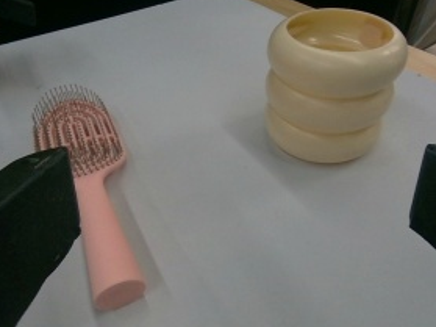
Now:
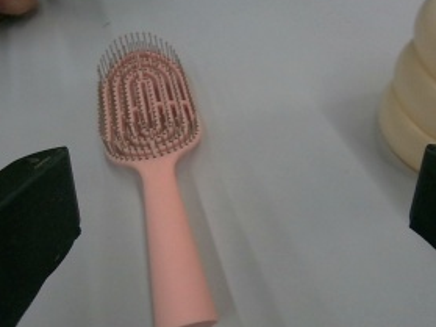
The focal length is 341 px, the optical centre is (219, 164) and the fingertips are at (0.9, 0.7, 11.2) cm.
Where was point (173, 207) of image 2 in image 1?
[103, 206]
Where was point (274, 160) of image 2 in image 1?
[188, 168]
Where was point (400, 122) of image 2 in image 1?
[280, 126]
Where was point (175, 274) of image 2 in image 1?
[105, 251]
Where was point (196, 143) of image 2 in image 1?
[121, 162]
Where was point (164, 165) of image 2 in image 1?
[94, 178]
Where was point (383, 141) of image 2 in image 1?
[272, 143]
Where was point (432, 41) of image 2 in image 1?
[278, 62]
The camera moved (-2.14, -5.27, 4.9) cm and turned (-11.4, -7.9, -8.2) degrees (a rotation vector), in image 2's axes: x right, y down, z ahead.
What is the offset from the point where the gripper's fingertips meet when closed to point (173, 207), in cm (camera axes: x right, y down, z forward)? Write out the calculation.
Same point in image 1: (103, 206)
Lens distortion: small
With the camera's turn undone = (103, 206) rotated by (11.4, 7.9, 8.2) degrees = (154, 125)
Disparity in y = 125 − 207 = -82 px
Pixels from centre = 125 − 164 = -39 px
Depth = (focal length × move down − pixels from centre × move ahead) / disparity = (341 × (-5.27) − (-39) × 4.9) / (-82) = (-1797.07 − (-191.1)) / (-82) = -1605.97 / (-82) = 19.6 cm
Right of the camera = (x − centre x) × depth / focal length = (173 − 219) × 19.6 / 341 = -2.6 cm
Down from the camera = (y − centre y) × depth / focal length = (207 − 164) × 19.6 / 341 = 2.5 cm
From the fingertips = (right, down, depth) − fingertips = (-2.6, 2.5, 19.6) − (0.9, 0.7, 11.2) = (-3.5, 1.8, 8.4) cm
Would closing now pinch that exact spot? no
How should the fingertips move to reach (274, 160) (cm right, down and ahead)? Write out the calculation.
Same point in image 1: (188, 168)
Lens distortion: small
With the camera's turn undone = (188, 168) rotated by (11.4, 7.9, 8.2) degrees = (240, 98)
Disparity in y = 98 − 160 = -62 px
Pixels from centre = 98 − 164 = -66 px
Depth = (focal length × move down − pixels from centre × move ahead) / disparity = (341 × (-5.27) − (-66) × 4.9) / (-62) = (-1797.07 − (-323.4)) / (-62) = -1473.67 / (-62) = 23.8 cm
Right of the camera = (x − centre x) × depth / focal length = (274 − 219) × 23.8 / 341 = 3.8 cm
Down from the camera = (y − centre y) × depth / focal length = (160 − 164) × 23.8 / 341 = -0.3 cm
From the fingertips = (right, down, depth) − fingertips = (3.8, -0.3, 23.8) − (0.9, 0.7, 11.2) = (2.9, -1.0, 12.6) cm
Would closing now pinch that exact spot? no
